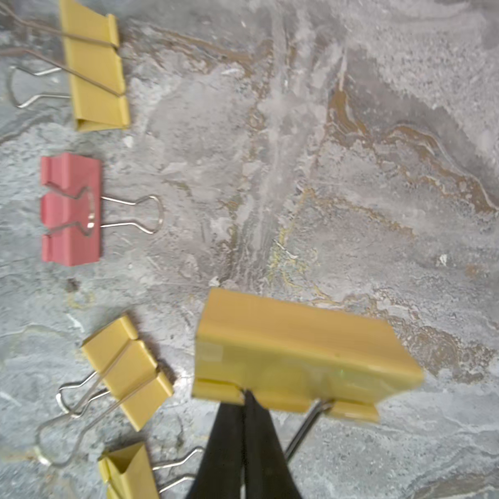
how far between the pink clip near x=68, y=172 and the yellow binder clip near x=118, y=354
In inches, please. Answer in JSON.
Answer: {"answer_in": 3.5}
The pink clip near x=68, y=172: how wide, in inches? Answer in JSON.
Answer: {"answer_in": 1.2}
